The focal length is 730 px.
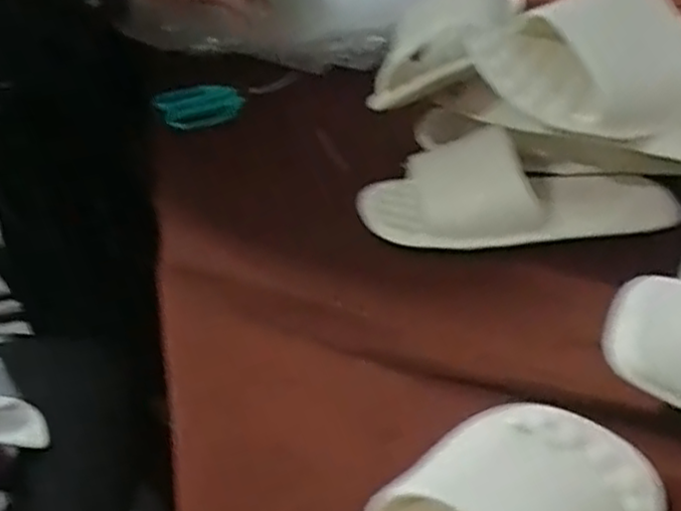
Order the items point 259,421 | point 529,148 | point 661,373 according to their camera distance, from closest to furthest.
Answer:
point 661,373 < point 259,421 < point 529,148

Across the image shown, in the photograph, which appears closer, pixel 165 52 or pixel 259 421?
pixel 259 421

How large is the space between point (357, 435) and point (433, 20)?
1.139 feet

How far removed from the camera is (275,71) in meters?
0.78

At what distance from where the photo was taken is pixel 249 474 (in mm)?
424

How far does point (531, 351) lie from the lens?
18.26 inches

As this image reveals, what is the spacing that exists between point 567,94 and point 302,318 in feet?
0.77

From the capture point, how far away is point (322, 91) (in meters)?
0.75

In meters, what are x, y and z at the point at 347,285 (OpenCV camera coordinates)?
(0.005, 0.021, 0.526)

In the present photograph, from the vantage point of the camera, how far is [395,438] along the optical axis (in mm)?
424

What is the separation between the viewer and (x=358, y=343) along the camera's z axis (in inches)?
18.72

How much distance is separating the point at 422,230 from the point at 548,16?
171mm

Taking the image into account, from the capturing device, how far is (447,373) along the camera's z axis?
44.9cm

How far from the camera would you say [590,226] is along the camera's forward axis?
0.56 m

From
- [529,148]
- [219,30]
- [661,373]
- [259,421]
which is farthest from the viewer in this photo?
[219,30]

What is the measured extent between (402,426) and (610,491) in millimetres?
116

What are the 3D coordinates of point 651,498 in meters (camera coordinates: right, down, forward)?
(0.150, 0.118, 0.361)

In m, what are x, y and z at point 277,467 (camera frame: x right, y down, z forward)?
(-0.037, 0.123, 0.424)

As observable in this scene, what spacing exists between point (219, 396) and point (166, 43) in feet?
1.69

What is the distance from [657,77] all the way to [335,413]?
31.0 cm

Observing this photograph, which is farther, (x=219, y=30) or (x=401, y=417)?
(x=219, y=30)

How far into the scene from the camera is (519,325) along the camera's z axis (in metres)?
0.48

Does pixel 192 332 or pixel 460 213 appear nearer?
pixel 192 332
